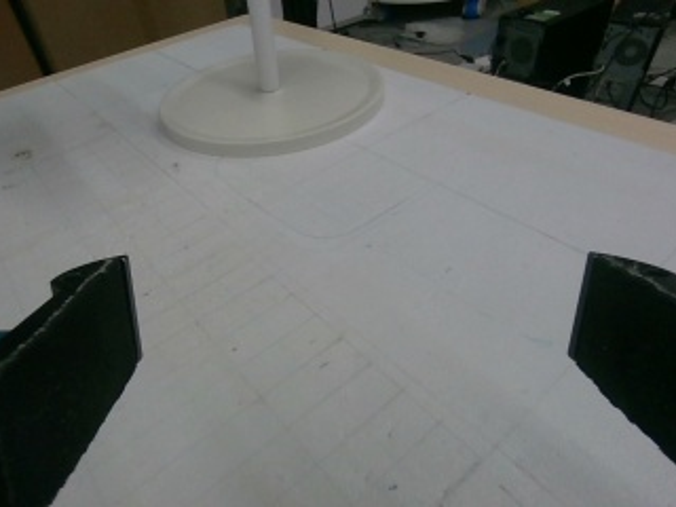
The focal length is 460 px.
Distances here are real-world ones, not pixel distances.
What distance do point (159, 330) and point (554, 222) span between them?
0.227 meters

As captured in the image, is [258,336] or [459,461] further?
[258,336]

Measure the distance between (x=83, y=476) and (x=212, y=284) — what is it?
0.110 meters

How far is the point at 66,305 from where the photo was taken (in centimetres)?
6.7

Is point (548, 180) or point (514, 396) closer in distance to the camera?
point (514, 396)

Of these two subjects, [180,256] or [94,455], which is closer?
[94,455]

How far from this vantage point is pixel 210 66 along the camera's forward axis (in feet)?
1.714

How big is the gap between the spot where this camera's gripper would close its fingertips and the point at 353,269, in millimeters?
141

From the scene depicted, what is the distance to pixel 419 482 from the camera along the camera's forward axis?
0.168 meters

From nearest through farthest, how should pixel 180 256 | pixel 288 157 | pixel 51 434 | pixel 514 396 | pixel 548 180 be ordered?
1. pixel 51 434
2. pixel 514 396
3. pixel 180 256
4. pixel 548 180
5. pixel 288 157

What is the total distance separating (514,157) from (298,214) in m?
0.158

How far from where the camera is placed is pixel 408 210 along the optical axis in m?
0.292

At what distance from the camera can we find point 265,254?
0.267 metres

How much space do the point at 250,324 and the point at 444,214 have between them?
137 mm

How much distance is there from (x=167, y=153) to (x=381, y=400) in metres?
0.279

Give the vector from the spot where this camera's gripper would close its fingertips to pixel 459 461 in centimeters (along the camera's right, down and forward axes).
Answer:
(4.4, 7.1, 6.0)

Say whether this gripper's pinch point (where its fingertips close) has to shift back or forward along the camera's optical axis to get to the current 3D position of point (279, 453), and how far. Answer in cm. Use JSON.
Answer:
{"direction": "forward", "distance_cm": 6.5}

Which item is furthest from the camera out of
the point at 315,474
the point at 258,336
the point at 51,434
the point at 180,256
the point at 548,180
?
the point at 548,180

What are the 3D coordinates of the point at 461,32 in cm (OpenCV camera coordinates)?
(55.7, -100.2, 212.0)

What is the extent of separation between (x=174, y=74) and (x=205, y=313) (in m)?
0.383

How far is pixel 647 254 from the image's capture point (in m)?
0.250

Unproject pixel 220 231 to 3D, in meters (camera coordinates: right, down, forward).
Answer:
(-0.075, -0.014, 0.287)

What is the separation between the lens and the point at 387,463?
6.83 inches

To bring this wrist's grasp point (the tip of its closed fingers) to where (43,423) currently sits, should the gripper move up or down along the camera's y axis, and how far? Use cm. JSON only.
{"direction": "down", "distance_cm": 1.7}

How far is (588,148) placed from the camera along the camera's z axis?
1.092 ft

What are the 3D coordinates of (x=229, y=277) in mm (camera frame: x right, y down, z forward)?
(-61, 14, 254)

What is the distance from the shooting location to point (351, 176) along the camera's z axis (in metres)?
0.326
